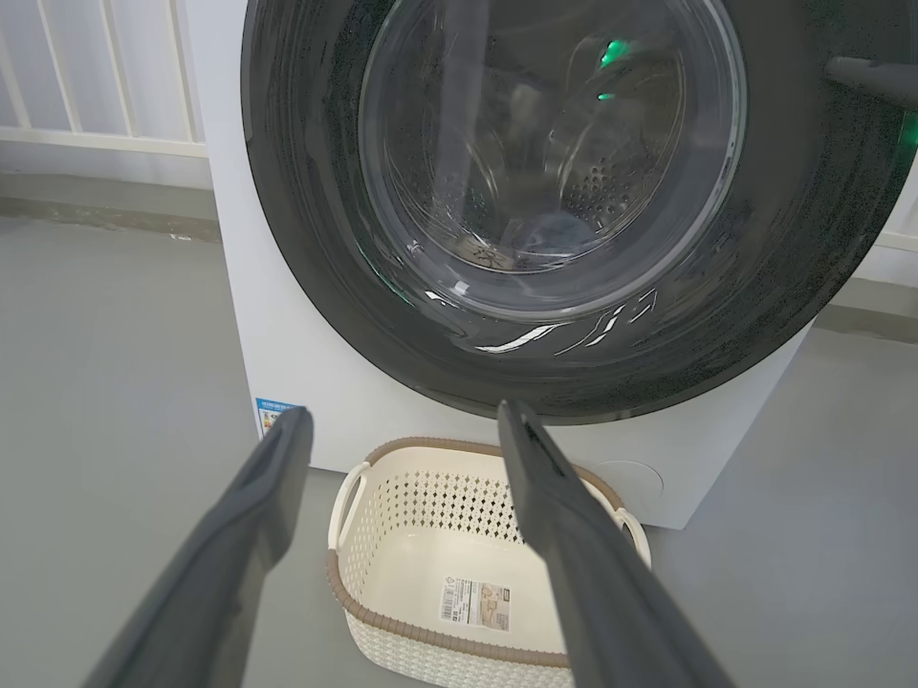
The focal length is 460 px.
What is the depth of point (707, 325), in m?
0.380
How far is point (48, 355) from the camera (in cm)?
83.1
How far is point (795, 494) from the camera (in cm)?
65.9
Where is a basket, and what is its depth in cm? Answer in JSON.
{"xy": [434, 569], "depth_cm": 53.3}
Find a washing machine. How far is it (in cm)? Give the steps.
Pixel: (557, 194)
Edges: (228, 264), (858, 264)
Apparent size = 858 − 228 = 630 px
True size ≈ 53.4 cm
Depth = focal length × true size ÷ apparent size = 460 × 53.4 ÷ 630 = 39.0 cm
